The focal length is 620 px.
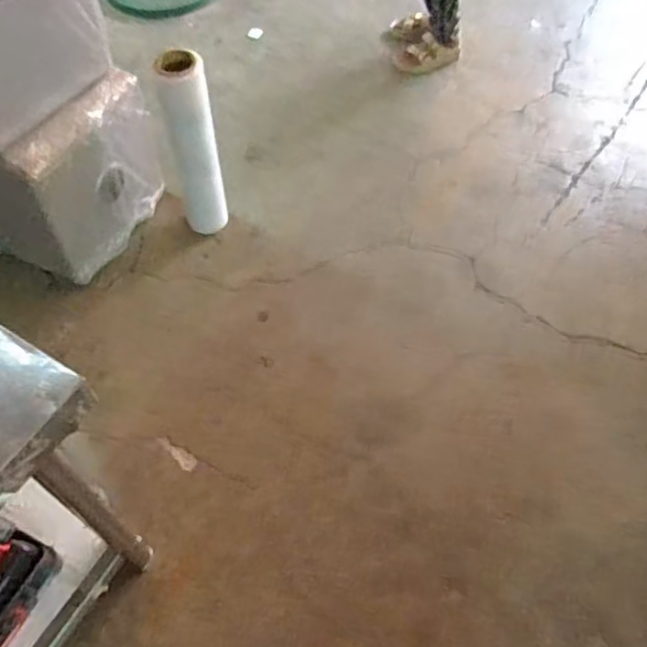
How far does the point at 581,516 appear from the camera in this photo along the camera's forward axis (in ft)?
4.496

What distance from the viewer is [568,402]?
147.4 cm

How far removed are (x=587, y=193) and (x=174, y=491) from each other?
4.748ft

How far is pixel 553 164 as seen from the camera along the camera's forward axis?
193.3 cm

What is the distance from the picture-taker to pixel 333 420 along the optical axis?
1.489 meters

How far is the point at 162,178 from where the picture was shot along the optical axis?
1.727 meters

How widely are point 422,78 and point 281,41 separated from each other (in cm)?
53.4

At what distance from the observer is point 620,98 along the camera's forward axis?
6.938 feet

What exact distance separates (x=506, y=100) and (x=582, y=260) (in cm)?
68.8

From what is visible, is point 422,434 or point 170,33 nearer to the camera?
point 422,434

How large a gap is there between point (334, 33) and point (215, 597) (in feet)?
6.429

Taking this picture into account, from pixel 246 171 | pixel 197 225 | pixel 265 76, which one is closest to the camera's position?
pixel 197 225

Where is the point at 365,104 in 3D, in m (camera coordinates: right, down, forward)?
(0.139, -0.732, 2.080)

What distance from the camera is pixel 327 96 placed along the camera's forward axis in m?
2.103

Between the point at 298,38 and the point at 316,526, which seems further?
the point at 298,38

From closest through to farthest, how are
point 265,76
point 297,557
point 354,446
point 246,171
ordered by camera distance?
1. point 297,557
2. point 354,446
3. point 246,171
4. point 265,76

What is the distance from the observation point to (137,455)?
136.7cm

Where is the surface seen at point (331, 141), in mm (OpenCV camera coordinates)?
(25, -575, 1969)

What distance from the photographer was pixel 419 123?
2.014m

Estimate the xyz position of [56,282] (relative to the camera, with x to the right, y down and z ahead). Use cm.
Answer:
(-69.3, -10.6, 161.6)

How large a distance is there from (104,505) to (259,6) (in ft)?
6.705

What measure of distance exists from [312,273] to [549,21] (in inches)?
60.76

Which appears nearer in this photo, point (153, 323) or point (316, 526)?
point (316, 526)
